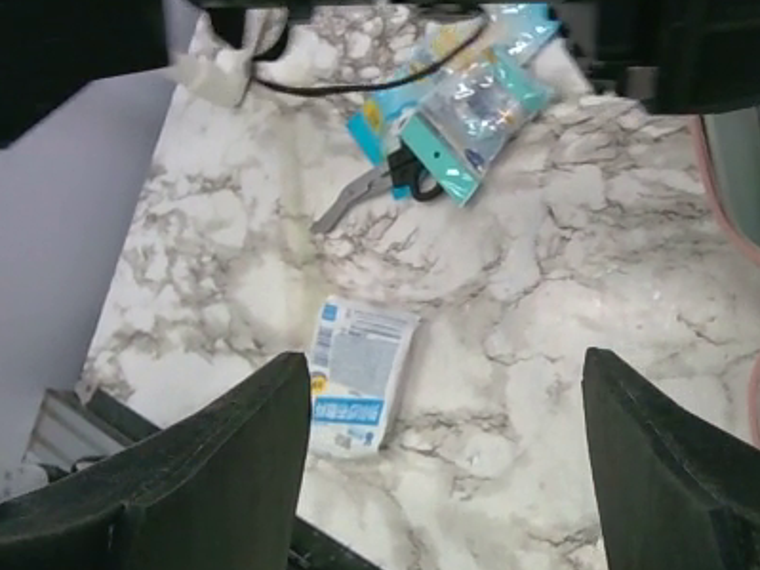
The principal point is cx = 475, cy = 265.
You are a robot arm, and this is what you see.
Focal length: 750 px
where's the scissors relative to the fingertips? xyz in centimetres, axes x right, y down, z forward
(-4.7, -8.6, 37.9)
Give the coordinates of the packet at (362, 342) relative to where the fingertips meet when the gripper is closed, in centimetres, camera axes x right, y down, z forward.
(-7.0, 3.2, 35.5)
